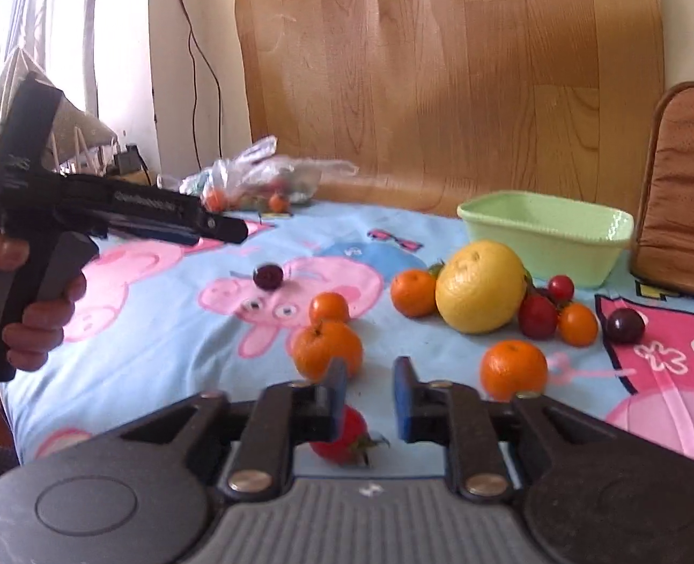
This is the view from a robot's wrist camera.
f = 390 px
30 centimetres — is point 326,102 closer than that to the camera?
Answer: No
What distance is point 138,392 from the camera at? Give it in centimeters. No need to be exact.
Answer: 24
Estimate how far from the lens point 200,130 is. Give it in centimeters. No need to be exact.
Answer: 86
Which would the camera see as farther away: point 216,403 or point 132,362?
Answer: point 132,362
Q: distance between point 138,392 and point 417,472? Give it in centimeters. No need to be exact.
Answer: 19
